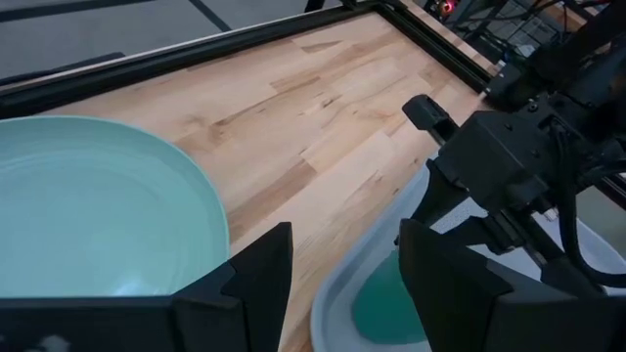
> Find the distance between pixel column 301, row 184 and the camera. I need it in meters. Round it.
roughly 0.38 m
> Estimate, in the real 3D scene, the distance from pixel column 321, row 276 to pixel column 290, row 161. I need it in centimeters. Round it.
roughly 15 cm
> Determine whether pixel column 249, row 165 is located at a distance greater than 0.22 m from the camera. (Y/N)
Y
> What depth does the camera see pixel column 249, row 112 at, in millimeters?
roughly 419 mm
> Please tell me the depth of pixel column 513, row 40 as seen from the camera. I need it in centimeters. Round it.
roughly 284 cm
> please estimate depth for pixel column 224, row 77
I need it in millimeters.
roughly 439 mm
